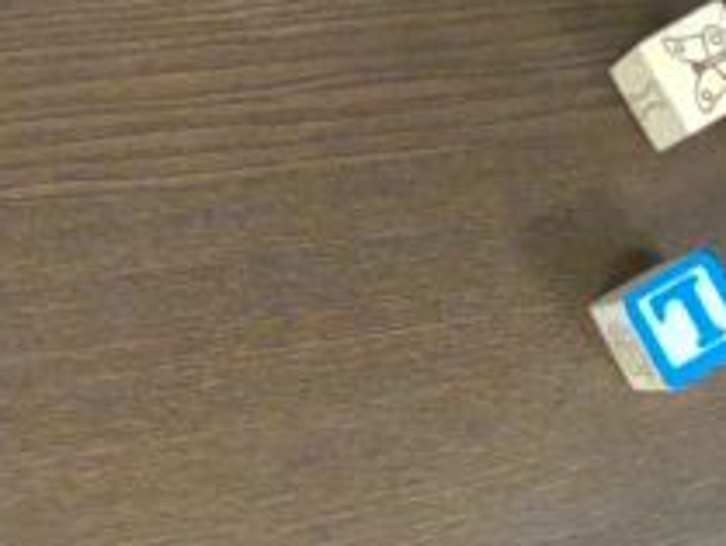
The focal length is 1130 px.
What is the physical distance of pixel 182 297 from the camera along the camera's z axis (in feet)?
1.107

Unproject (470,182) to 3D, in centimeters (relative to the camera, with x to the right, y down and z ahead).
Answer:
(3.3, -2.8, 34.9)

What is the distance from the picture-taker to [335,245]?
0.343 metres

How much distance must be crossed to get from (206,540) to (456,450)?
78 mm

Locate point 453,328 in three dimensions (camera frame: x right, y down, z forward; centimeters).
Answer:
(2.7, 1.7, 34.4)

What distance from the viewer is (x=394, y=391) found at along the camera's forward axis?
34.0cm

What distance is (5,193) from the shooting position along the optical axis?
0.336m

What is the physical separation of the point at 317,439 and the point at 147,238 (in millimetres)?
79

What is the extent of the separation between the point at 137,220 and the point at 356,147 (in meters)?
0.070

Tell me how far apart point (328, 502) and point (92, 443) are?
0.234ft

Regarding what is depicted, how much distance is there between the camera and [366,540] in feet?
1.099

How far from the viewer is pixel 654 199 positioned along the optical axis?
0.354 m

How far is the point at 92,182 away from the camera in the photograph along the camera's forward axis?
1.110 ft

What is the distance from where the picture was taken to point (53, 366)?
0.332 m

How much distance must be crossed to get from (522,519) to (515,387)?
0.129 feet

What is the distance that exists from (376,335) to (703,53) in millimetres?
126

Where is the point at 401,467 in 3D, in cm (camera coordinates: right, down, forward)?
(1.1, 5.8, 33.8)

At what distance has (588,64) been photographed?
0.356 m
